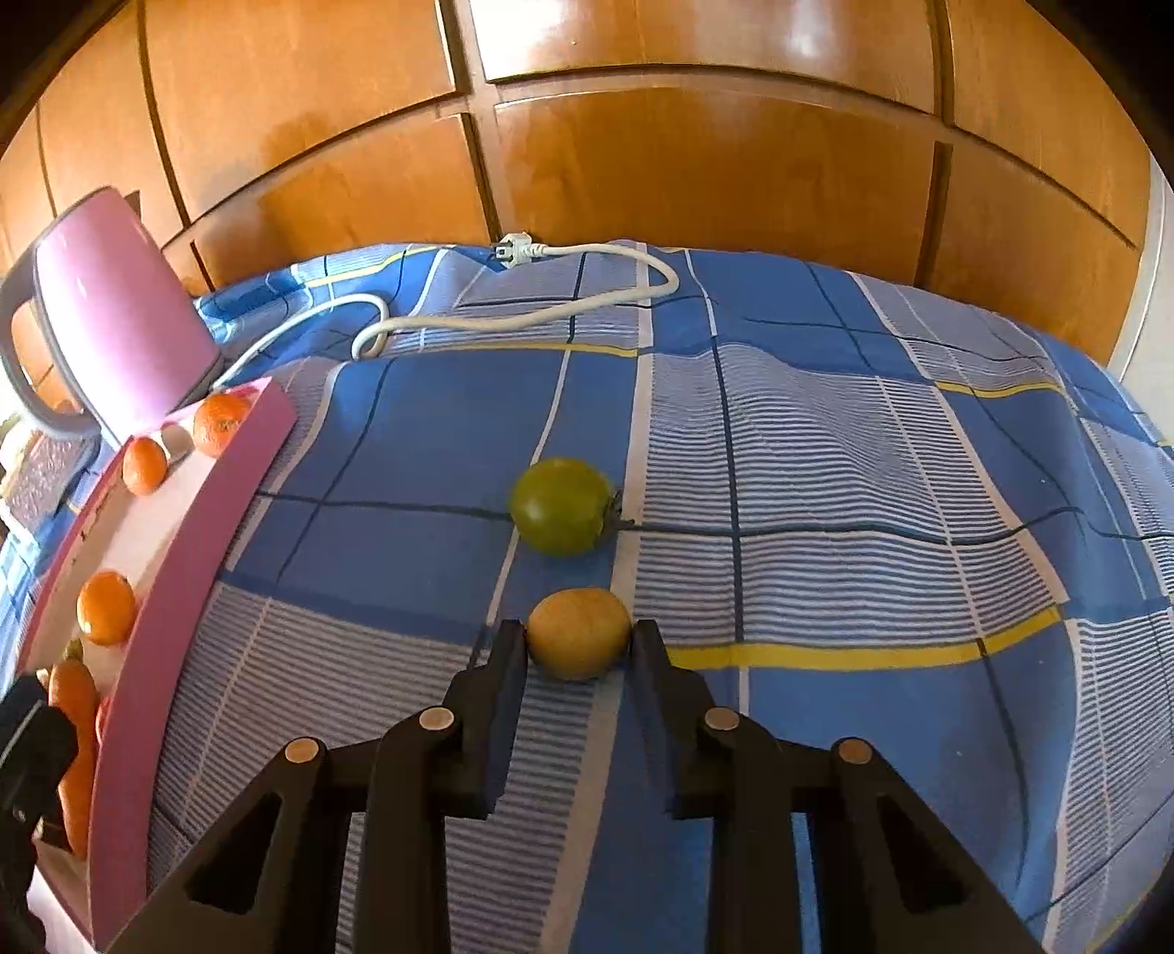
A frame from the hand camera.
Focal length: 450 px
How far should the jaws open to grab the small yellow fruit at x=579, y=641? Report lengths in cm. 2.8 centimetres.
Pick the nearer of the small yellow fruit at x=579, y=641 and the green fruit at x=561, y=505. The small yellow fruit.
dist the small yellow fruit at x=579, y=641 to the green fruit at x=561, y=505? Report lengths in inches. 1.8 inches.
